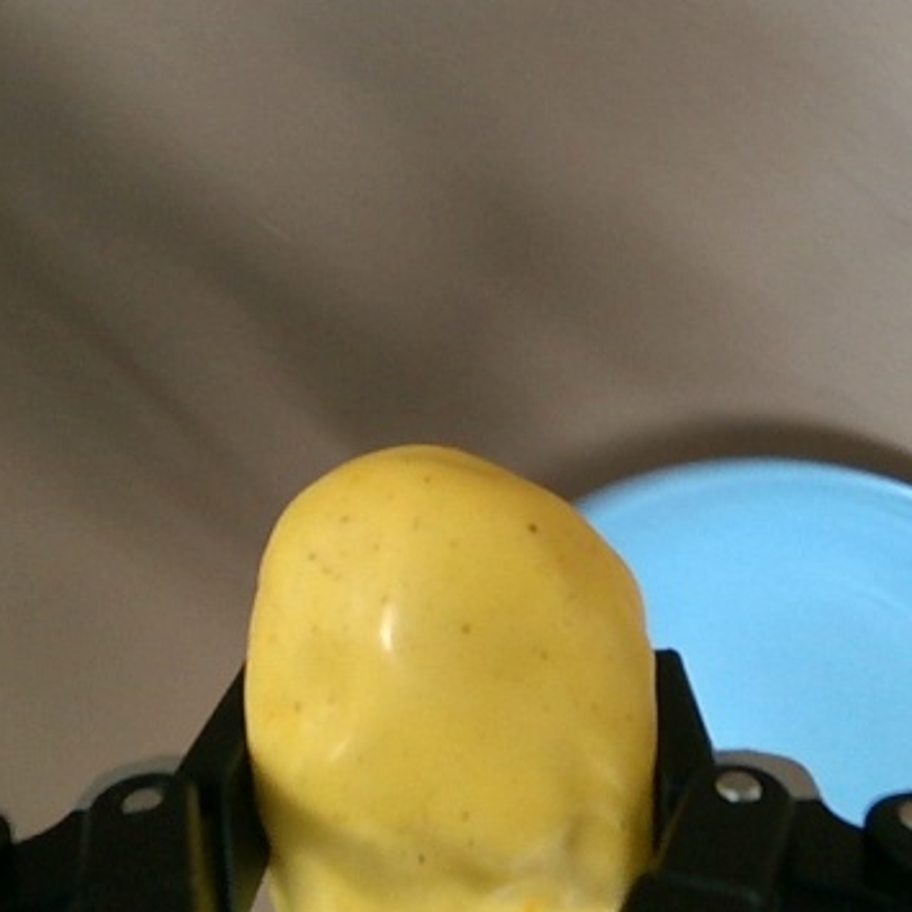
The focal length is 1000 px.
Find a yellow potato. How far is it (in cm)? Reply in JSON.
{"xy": [453, 671], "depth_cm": 12.1}
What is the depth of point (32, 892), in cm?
10.5
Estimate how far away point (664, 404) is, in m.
0.28
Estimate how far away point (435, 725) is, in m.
0.12
